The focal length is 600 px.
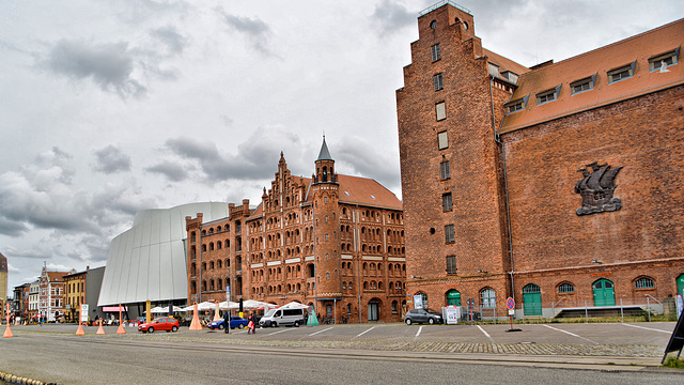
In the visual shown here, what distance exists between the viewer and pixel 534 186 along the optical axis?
4959 centimetres

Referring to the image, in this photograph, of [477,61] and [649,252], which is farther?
[477,61]

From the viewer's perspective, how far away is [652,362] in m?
16.8

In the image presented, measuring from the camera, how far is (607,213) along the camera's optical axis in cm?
4466

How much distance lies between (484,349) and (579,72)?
114ft

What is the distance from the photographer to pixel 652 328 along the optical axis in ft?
98.2

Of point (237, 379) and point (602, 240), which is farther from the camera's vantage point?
point (602, 240)

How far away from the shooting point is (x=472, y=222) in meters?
52.7

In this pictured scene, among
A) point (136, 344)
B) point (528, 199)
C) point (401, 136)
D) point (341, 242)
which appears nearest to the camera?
point (136, 344)

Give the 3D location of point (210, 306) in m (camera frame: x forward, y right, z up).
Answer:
(73.88, -16.26, -14.02)

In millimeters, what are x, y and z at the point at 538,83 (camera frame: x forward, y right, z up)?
(53688, 17556, 9711)

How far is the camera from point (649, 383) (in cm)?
1324

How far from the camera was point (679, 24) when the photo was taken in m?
46.6

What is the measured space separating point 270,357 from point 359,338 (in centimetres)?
1103

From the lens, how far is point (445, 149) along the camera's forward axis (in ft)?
182

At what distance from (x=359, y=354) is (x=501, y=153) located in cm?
3368

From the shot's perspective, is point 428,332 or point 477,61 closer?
point 428,332

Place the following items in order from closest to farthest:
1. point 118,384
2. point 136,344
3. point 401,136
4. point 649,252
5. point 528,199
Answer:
point 118,384
point 136,344
point 649,252
point 528,199
point 401,136

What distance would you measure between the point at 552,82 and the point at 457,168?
10914 millimetres

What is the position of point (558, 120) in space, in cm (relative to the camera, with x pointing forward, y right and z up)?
(4834, 1745, 582)

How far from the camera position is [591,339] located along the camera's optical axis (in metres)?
25.3

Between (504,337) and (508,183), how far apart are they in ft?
81.9

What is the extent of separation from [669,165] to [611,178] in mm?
3961
